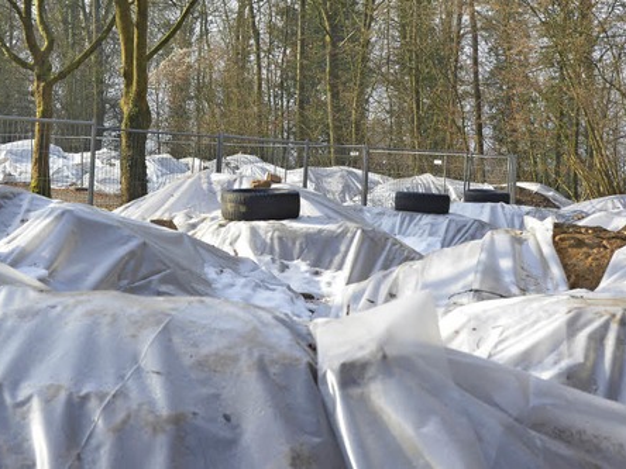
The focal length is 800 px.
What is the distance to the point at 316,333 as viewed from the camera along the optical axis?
2427 millimetres

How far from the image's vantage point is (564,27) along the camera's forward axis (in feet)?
61.1

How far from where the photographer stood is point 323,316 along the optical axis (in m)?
6.08

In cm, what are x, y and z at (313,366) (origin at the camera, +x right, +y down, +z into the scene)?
(0, 36, 217)

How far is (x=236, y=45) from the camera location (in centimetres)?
3091

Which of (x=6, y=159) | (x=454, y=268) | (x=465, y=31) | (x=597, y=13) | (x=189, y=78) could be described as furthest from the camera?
(x=189, y=78)

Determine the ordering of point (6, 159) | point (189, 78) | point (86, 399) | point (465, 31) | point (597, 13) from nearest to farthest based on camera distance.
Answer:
point (86, 399) < point (6, 159) < point (597, 13) < point (465, 31) < point (189, 78)

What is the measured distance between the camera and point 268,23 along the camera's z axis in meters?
30.7

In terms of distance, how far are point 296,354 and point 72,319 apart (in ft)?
2.16

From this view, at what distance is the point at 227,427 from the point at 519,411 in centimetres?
78

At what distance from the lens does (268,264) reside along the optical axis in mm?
8300

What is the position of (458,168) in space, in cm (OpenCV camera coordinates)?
(331, -151, 1844)

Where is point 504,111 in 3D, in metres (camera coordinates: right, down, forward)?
(5.62, -3.62, 23.95)

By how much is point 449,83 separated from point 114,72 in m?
19.3

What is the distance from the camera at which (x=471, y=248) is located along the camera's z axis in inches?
216

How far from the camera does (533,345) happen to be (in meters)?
3.25

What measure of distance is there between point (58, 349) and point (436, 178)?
16021 mm

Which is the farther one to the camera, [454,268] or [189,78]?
[189,78]

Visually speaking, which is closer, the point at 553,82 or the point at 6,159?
the point at 6,159

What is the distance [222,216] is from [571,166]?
1298 cm

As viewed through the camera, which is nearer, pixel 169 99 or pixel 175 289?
pixel 175 289

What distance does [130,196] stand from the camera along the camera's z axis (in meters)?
13.5

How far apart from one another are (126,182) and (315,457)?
11.9 metres
